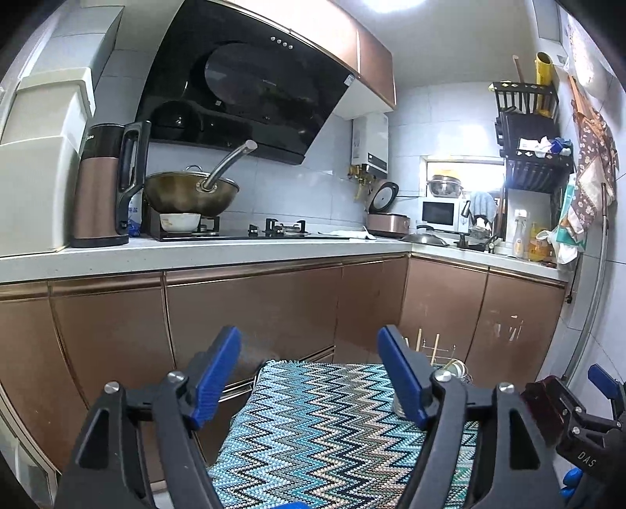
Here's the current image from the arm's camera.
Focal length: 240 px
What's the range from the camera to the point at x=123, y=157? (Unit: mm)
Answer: 346 millimeters
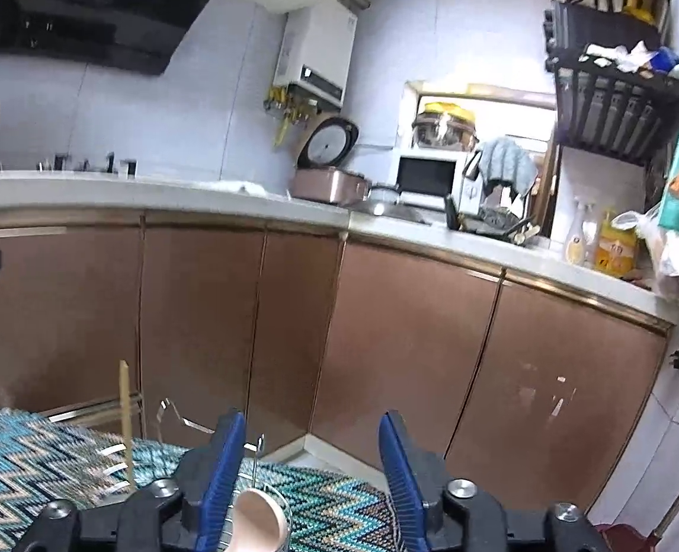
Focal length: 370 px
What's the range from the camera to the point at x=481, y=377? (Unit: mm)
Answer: 825 millimeters
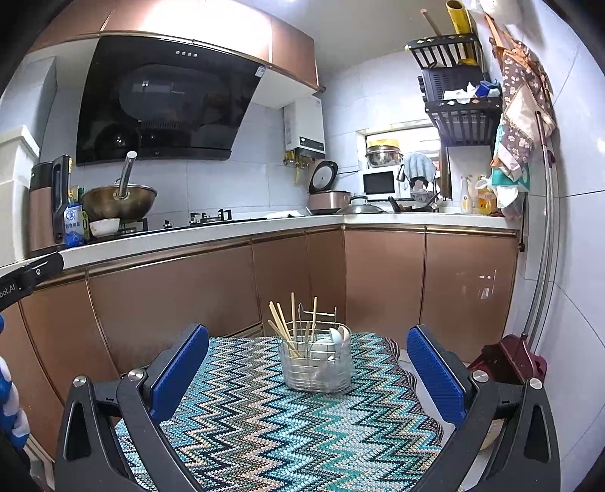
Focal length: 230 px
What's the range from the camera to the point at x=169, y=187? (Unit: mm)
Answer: 1031 millimeters
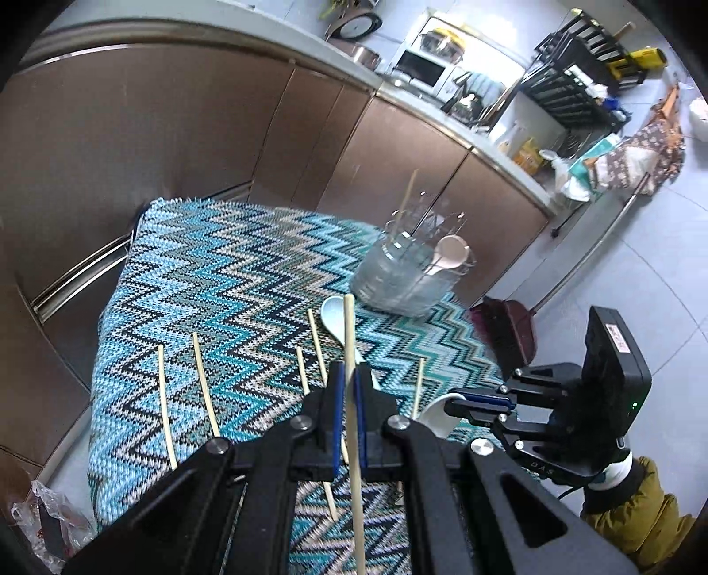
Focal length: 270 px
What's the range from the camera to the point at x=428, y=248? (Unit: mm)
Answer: 345 millimeters
